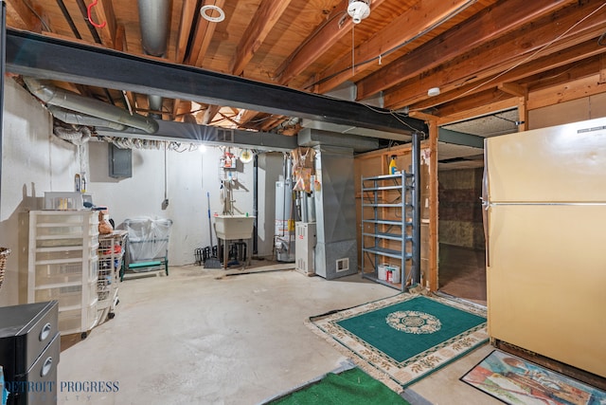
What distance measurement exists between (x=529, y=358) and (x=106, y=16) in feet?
14.0

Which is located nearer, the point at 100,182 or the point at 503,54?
the point at 503,54

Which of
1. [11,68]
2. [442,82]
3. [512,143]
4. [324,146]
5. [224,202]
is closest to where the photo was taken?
[11,68]

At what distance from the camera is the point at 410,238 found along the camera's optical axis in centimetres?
411

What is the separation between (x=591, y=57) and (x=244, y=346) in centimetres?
424

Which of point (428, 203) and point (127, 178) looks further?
point (127, 178)

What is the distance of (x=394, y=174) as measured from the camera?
4211 millimetres

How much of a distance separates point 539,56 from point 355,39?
1554mm

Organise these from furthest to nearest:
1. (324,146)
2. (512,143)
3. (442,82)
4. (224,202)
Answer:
1. (224,202)
2. (324,146)
3. (442,82)
4. (512,143)

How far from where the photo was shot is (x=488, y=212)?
2.55 meters

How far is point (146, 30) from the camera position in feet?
6.38

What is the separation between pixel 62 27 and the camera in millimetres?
2225

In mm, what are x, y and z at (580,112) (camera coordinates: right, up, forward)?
(2720, 881, 2645)

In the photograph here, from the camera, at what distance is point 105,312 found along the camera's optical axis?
307 centimetres

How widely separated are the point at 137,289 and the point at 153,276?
2.45ft

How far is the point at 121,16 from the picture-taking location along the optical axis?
6.86 feet

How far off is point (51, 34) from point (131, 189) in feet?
12.2

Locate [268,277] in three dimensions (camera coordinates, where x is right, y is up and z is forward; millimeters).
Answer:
(-613, -1326, 4789)

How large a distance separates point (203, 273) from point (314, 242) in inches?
84.9

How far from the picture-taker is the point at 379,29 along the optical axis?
7.60ft

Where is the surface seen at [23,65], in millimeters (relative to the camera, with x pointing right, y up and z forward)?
(-1920, 936, 1854)

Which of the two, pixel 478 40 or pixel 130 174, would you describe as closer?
pixel 478 40

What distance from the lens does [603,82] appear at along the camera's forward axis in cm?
247
